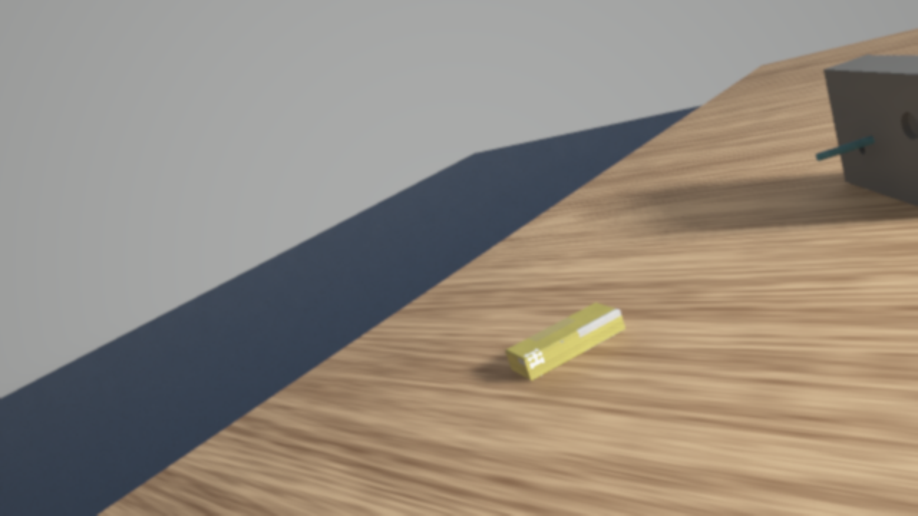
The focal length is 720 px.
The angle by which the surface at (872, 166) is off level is 90 deg.
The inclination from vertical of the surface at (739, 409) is 90 deg.
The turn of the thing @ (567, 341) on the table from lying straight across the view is 25 deg.
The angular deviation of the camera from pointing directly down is 75 deg.
